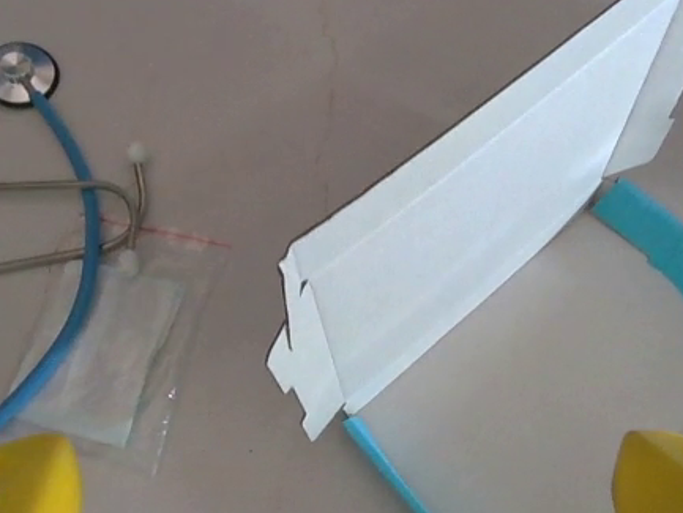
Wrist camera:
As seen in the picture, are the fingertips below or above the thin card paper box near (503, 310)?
Below

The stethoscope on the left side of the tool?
Yes

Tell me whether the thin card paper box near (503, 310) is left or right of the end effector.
right

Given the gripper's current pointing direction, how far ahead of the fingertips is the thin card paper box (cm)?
22.1

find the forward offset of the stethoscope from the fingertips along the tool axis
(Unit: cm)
31.3

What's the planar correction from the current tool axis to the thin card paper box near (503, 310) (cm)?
8.9 right, 11.3 down

